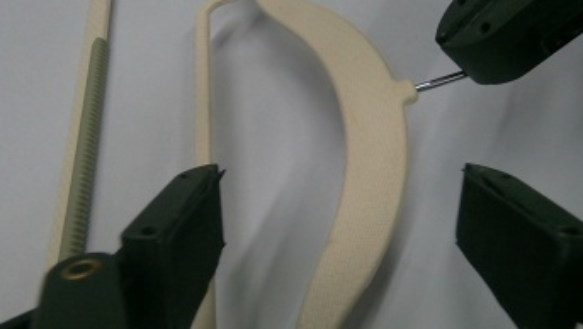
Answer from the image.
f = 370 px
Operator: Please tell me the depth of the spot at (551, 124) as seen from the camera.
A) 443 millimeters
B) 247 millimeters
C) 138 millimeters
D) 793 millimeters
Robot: C
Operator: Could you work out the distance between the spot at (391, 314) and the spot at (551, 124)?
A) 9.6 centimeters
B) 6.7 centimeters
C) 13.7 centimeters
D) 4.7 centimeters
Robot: A
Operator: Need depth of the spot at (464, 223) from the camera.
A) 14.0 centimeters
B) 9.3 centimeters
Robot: B
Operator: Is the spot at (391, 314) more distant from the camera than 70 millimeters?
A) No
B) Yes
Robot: B
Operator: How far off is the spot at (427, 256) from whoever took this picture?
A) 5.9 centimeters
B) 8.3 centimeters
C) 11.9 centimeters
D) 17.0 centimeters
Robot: C
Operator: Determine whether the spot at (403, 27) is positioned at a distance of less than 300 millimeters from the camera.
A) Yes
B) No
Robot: A
